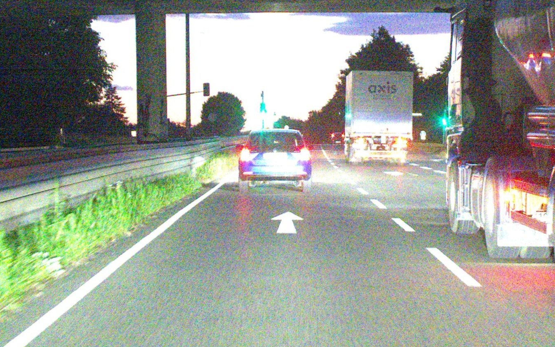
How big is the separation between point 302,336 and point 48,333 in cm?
179

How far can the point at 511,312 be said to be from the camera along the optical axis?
37.0 ft

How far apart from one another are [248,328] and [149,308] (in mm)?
1413

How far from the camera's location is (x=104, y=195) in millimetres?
19815

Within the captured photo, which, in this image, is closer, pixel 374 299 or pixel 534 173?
pixel 374 299

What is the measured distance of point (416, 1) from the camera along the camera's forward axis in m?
39.1

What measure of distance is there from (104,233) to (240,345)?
727 cm

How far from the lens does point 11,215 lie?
46.3 feet

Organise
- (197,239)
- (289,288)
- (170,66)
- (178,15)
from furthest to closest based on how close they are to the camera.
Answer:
(178,15), (170,66), (197,239), (289,288)

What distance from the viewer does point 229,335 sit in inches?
393

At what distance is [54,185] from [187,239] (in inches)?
96.3

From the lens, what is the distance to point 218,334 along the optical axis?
32.9 feet

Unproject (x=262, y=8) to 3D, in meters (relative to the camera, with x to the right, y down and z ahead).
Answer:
(-0.42, -4.64, 39.89)

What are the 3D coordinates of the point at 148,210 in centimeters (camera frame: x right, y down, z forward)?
(-192, 55, 2098)

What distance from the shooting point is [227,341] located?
968cm

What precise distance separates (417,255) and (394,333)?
5.82 m

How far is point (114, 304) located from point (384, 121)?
153 ft

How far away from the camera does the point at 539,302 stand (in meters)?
11.9

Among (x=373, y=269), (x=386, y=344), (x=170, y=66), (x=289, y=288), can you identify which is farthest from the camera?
(x=170, y=66)

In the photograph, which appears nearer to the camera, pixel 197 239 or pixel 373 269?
pixel 373 269

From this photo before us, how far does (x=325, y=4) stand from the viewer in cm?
3931

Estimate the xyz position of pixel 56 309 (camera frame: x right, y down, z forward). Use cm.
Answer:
(-176, 108, 1129)

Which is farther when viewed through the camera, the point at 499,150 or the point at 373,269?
the point at 499,150
